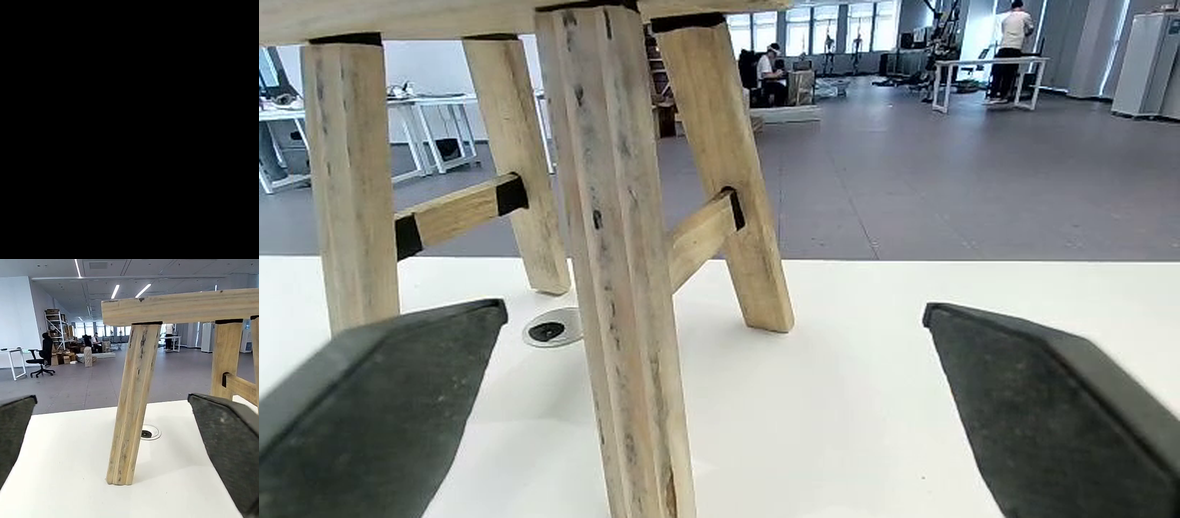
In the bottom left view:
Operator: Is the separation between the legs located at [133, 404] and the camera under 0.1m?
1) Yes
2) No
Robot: 2
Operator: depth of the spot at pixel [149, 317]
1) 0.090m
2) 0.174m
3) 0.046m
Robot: 2
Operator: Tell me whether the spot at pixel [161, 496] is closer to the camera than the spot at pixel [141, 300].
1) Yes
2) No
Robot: 2
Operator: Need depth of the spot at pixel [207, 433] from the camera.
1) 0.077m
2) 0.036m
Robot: 1
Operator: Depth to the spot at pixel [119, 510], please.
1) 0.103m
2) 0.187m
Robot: 2
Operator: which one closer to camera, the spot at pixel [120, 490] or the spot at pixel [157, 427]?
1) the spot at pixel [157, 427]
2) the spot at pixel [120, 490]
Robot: 2
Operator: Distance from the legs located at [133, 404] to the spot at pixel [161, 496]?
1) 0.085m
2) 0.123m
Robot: 2
